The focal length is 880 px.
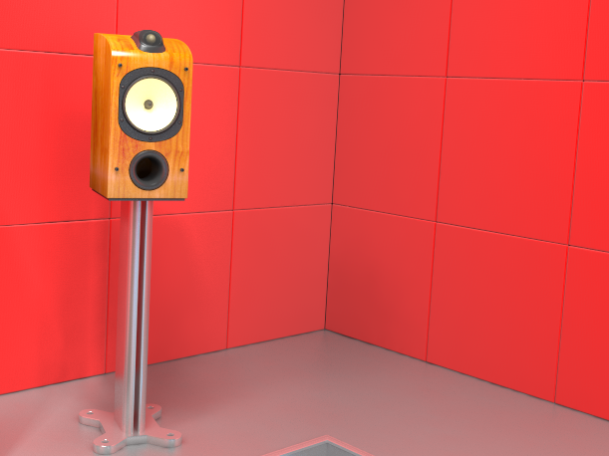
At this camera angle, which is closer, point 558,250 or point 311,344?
point 558,250

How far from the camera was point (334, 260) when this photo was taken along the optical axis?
3447mm

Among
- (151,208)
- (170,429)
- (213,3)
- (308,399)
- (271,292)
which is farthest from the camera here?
(271,292)

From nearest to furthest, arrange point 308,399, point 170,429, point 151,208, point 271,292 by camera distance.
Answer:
point 151,208 → point 170,429 → point 308,399 → point 271,292

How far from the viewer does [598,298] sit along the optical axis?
2.68 meters

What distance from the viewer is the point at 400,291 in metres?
3.22

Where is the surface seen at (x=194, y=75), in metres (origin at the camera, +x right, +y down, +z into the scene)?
(-0.36, -0.50, 2.88)

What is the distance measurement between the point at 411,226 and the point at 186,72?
4.17ft

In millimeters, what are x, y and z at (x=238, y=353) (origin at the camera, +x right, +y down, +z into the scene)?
(-232, 442, 3118)

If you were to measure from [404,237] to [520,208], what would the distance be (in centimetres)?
49

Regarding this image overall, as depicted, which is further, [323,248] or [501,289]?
[323,248]

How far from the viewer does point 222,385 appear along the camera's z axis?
2.78 meters

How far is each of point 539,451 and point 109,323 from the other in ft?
4.38

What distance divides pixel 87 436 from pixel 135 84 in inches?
36.6

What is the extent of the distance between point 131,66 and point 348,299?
1.58m

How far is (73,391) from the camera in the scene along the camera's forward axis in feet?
8.66

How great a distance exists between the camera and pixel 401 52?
314cm

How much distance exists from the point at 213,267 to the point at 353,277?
60 centimetres

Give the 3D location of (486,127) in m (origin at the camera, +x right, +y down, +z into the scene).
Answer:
(0.60, -0.33, 2.91)

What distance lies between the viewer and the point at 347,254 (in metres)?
3.39

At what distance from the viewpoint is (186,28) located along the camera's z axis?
283 cm

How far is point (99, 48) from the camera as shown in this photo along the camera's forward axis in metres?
2.21

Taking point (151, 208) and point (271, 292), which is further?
point (271, 292)
